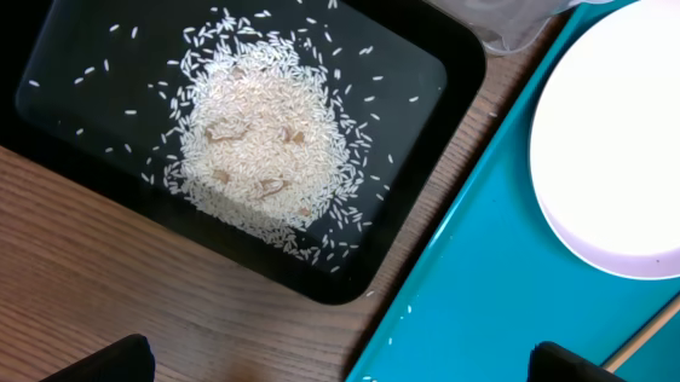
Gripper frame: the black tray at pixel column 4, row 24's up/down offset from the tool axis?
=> 2.9 inches up
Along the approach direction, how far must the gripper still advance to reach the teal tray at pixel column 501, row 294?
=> Approximately 6.6 inches
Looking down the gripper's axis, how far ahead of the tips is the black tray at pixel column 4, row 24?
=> Approximately 7.2 inches
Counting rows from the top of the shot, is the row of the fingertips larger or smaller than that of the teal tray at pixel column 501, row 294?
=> Larger
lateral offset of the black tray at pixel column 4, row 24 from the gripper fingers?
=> 7.8 inches to the left
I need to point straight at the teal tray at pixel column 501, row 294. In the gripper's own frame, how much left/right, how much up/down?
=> 4.7 inches to the right, then 4.2 inches down
